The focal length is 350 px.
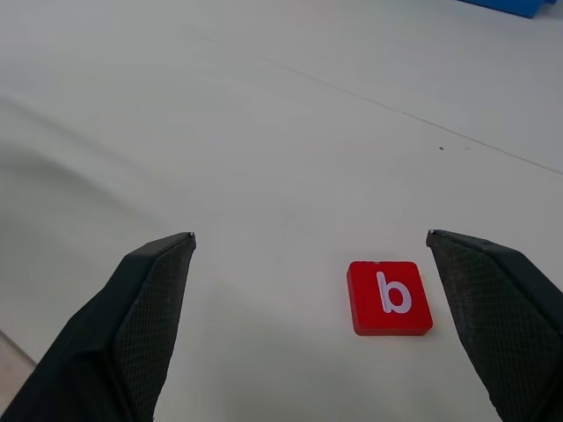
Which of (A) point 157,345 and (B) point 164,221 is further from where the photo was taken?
(B) point 164,221

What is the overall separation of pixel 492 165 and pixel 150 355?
0.739ft

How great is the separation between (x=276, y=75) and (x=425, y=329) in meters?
0.21

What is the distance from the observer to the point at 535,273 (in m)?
0.07

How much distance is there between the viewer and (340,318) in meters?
0.15

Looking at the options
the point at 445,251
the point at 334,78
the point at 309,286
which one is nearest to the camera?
the point at 445,251

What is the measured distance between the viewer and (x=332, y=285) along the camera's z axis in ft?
0.53

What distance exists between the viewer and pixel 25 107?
23.2 centimetres

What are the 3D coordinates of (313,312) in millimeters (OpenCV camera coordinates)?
(16, 44, 150)

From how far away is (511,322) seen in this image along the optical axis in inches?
2.65

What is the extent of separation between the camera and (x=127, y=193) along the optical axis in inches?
7.38

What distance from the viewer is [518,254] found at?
7.6 cm

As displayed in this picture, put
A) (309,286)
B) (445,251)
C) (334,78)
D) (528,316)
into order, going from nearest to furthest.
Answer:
1. (528,316)
2. (445,251)
3. (309,286)
4. (334,78)

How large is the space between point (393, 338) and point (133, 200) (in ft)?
0.47

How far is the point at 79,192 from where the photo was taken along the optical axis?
187 millimetres

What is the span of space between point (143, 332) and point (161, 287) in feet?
0.04

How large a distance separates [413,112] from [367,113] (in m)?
0.03

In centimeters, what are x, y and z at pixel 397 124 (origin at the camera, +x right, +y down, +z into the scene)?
(8.2, -5.9, 23.7)

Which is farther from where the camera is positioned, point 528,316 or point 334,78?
point 334,78

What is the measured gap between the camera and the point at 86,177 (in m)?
0.19

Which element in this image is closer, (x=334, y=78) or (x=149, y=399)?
(x=149, y=399)

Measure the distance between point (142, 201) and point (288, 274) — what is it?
87 millimetres

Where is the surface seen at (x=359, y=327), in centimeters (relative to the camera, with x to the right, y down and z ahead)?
(3.3, 4.7, 14.0)
